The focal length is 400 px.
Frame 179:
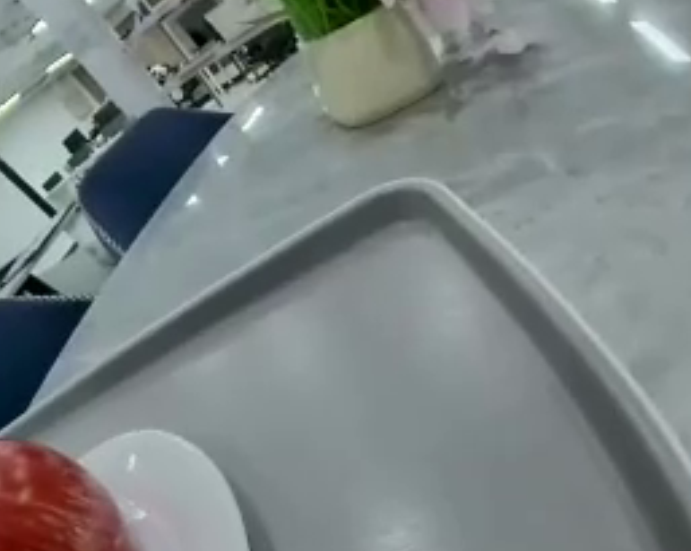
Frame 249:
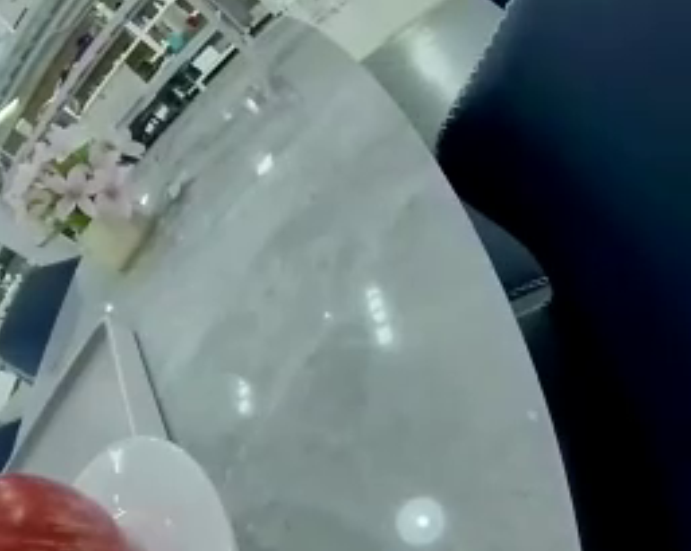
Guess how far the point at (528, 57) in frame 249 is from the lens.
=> Roughly 0.243 metres
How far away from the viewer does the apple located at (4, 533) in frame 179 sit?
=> Roughly 0.073 metres
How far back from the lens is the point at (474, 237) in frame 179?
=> Roughly 0.151 metres
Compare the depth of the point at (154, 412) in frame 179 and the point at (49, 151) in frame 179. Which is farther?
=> The point at (49, 151) in frame 179
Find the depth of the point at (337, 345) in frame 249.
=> Roughly 0.211 metres
